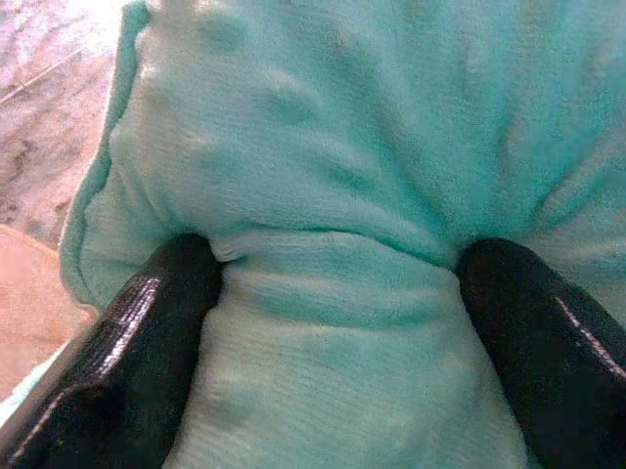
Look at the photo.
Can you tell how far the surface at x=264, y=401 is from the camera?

64 millimeters

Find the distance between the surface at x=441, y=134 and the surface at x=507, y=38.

21 millimeters

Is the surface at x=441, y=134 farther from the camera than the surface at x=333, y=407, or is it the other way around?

The surface at x=441, y=134

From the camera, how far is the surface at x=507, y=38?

74 millimeters

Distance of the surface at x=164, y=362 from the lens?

65 millimeters

